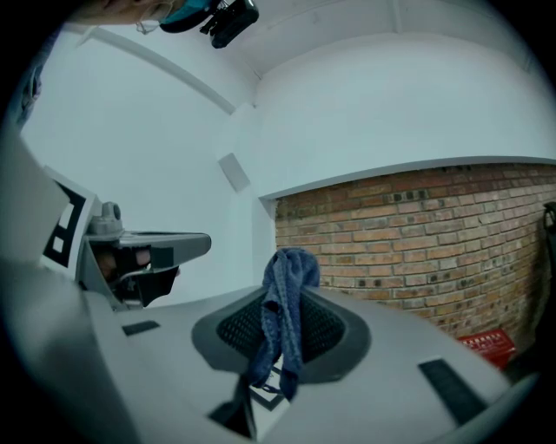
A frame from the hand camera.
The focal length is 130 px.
Depth to the spot at pixel [369, 248], please.
I'd estimate 57.2 cm.
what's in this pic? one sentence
A fisheye view from a grey gripper with a blue patterned cloth hanging at its front, in a room with white walls and a brick section.
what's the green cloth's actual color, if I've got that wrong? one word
Blue
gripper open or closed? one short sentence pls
It looks closed on the cloth.
The blue cloth at [284, 323] or the spot at pixel [401, 205], farther from camera?
The more distant is the spot at pixel [401, 205].
How far does the spot at pixel [250, 273] lie from the point of view of this shot?
The camera is 68.1 cm from the spot at pixel [250, 273].
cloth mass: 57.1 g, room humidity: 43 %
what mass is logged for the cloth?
57.1 g
